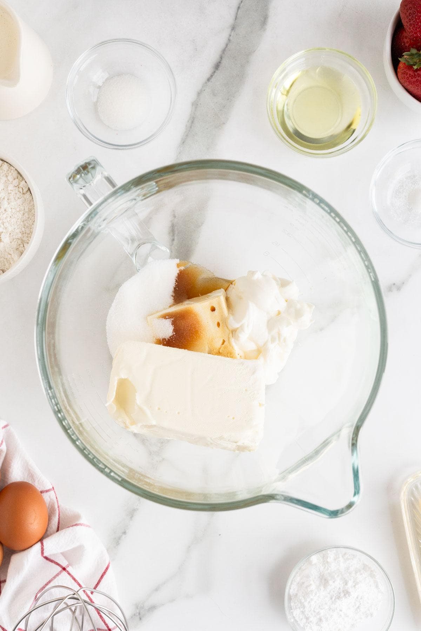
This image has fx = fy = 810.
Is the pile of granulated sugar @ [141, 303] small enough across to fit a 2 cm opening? no
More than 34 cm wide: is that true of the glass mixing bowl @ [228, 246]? no
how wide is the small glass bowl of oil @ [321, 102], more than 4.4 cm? yes
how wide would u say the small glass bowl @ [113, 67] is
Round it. 8 cm
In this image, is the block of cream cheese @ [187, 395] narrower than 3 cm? no
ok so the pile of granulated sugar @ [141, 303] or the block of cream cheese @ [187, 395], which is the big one the block of cream cheese
